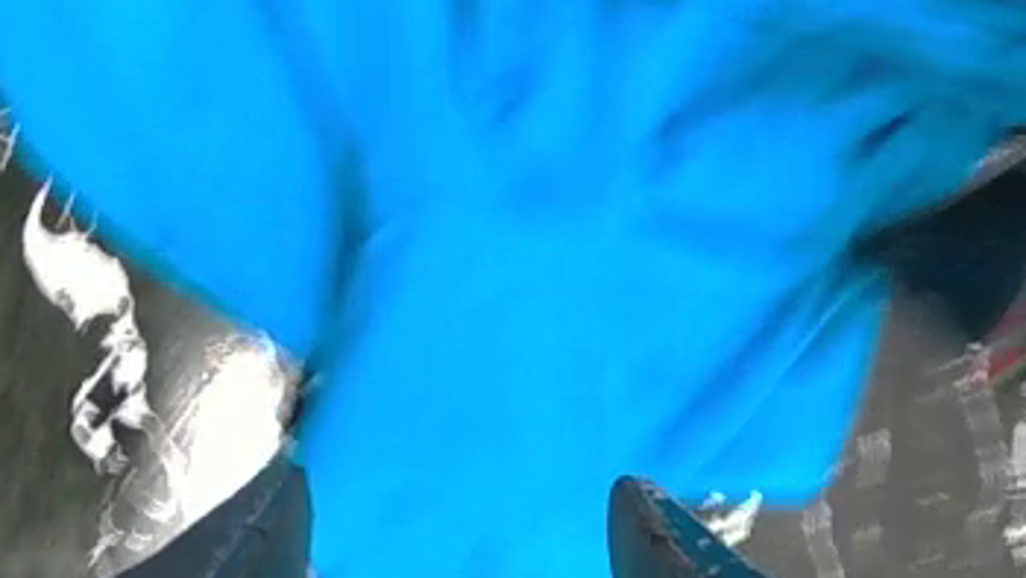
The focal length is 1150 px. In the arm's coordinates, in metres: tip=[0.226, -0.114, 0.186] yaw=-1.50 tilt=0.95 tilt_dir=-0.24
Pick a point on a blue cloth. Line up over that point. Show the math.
Blue cloth: at (499, 39)
Spot straight below the gripper: (212, 437)
Error right in the image ≈ 0.076 m
Error up in the image ≈ 0.113 m
Image right, in the arm's axes = (cos(yaw), sin(yaw)) = (cos(-1.50), sin(-1.50)) = (0.071, -0.997)
Image up, in the arm's axes = (-sin(yaw), cos(yaw)) = (0.997, 0.071)
Move = error right × image right + error up × image up = 0.076 × (0.071, -0.997) + 0.113 × (0.997, 0.071) = (0.118, -0.068) m
Target = tip + move = (0.226, -0.114) + (0.118, -0.068) = (0.344, -0.182) m
Distance to move = √(0.118² + (-0.068)²) = 0.136 m
Already lined up (within 0.02 m)? 0.136 ≥ 0.02, so no
